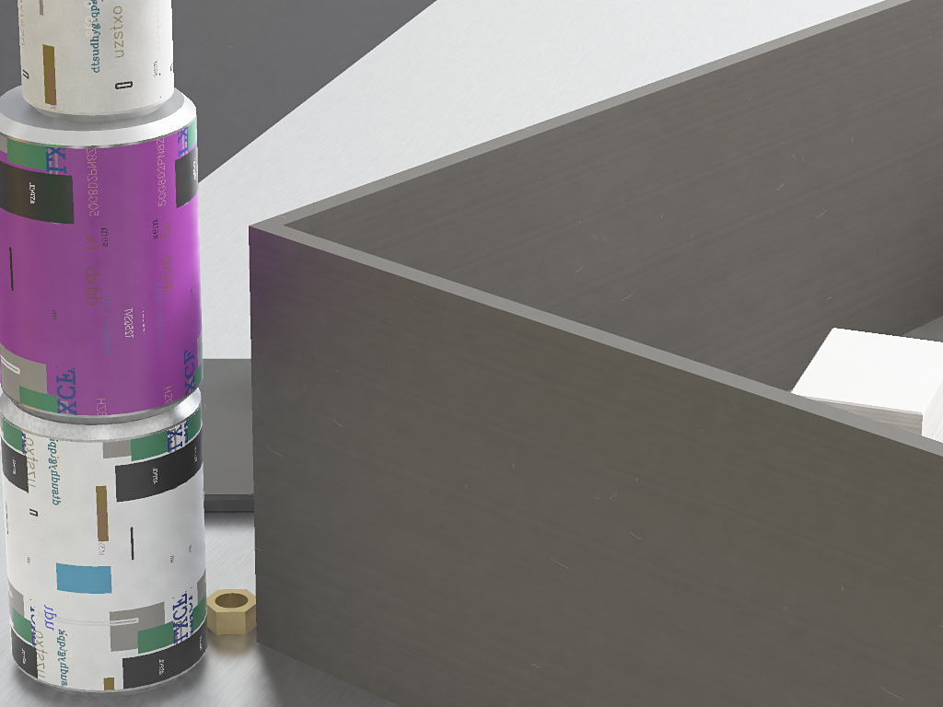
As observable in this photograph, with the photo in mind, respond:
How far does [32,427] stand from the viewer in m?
1.125

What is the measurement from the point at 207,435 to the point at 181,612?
21.0 cm

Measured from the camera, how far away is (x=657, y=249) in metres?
1.321

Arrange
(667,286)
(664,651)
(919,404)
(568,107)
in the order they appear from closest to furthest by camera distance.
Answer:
(664,651), (919,404), (667,286), (568,107)

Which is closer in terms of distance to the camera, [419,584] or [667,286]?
[419,584]

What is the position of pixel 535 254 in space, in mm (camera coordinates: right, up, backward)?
(26, 40, -1258)

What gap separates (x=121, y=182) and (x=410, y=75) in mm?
802

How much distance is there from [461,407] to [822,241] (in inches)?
14.58

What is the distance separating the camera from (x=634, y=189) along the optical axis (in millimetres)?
1298

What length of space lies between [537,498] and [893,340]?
0.276 metres

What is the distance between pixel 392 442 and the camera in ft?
3.674

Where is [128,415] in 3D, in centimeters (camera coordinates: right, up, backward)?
(-12.2, -2.2, -111.8)

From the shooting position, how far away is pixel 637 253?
1.311 m

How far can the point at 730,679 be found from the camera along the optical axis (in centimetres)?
104.2

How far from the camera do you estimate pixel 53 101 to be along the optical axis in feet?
3.556

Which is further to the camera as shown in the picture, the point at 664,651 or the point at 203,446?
the point at 203,446

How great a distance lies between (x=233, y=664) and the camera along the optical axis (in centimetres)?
118.7
